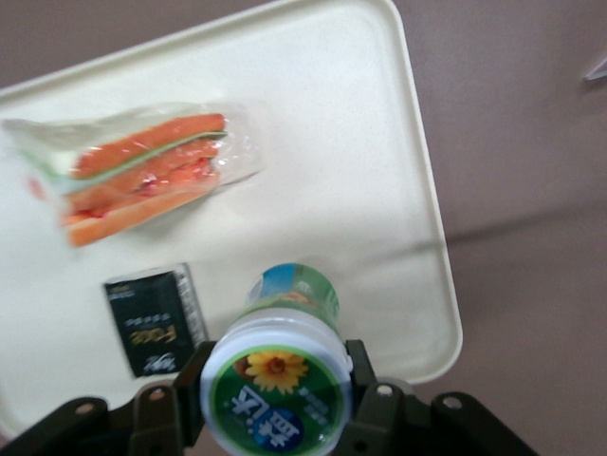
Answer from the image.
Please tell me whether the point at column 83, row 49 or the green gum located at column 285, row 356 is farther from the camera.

point at column 83, row 49

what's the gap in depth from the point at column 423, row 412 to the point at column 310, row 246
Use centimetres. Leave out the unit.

15.7

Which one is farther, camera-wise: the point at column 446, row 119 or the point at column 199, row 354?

point at column 446, row 119

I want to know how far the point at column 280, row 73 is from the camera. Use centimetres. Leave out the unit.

24.1

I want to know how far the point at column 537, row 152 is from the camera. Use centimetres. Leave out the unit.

23.6

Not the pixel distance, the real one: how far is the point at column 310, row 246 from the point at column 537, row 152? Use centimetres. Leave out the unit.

16.2

